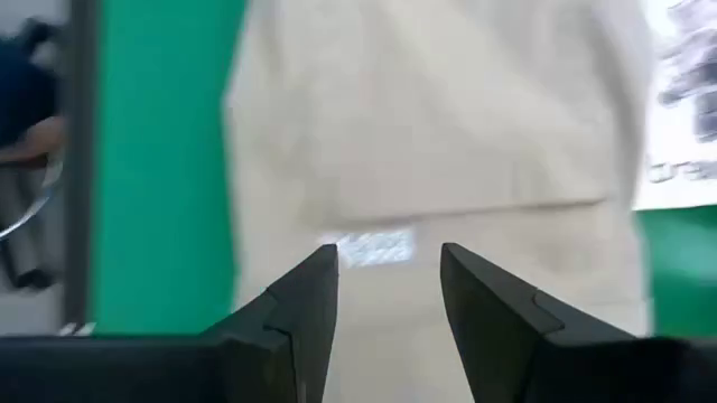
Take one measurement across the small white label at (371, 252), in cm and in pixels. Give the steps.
Actual size ≈ 2.6 cm
Opposite edges: (370, 233), (372, 264)
Apparent size = √((372 - 370)² + (264 - 233)²) = 31 px
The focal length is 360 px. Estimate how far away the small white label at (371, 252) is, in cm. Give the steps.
Distance from the camera = focal length · actual size / apparent size = 360 · 2.6 / 31 = 30.2 cm
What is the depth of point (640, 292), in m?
0.359
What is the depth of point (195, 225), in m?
0.268
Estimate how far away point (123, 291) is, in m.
0.261
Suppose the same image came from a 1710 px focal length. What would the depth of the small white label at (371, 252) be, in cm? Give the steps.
Distance from the camera = focal length · actual size / apparent size = 1710 · 2.6 / 31 = 143.4 cm
